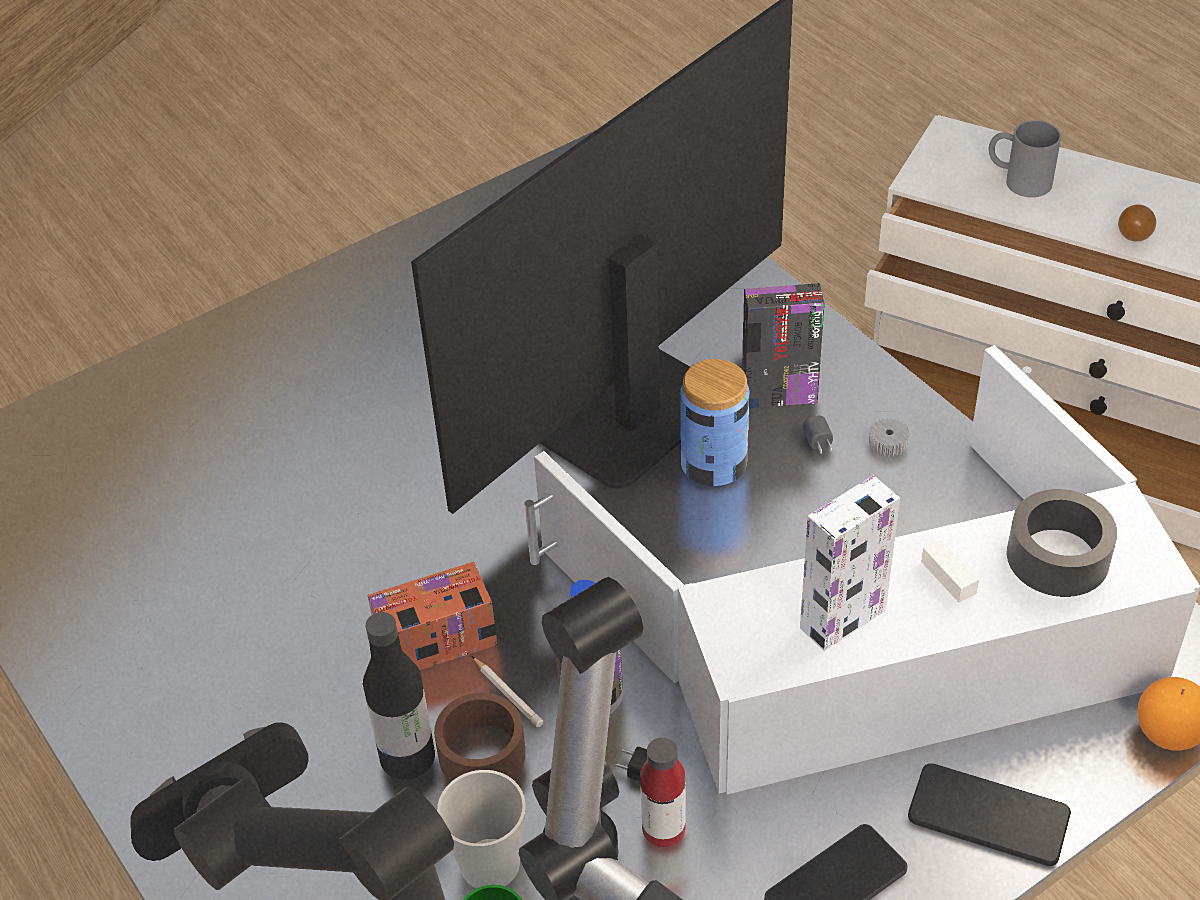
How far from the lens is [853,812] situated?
189.2cm

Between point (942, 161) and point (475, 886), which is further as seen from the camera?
point (942, 161)

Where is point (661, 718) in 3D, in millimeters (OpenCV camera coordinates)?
(67, 292, 1982)

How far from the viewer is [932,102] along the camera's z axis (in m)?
3.777

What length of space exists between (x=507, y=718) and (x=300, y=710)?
237mm

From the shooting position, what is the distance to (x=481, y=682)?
79.67 inches

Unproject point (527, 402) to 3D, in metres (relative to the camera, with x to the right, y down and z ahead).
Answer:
(-0.084, -0.055, 2.099)

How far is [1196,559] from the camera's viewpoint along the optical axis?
2920mm

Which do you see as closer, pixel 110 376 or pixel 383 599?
pixel 383 599

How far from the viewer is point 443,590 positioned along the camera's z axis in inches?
79.27

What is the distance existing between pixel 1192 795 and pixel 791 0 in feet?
4.270

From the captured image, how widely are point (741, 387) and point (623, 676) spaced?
36.6cm

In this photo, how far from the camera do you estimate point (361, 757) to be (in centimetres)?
196.1

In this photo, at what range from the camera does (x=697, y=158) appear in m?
2.128

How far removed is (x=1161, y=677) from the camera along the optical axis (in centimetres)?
197.0

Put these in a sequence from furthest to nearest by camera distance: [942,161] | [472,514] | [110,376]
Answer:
1. [942,161]
2. [110,376]
3. [472,514]

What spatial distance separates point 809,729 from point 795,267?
170.4 cm
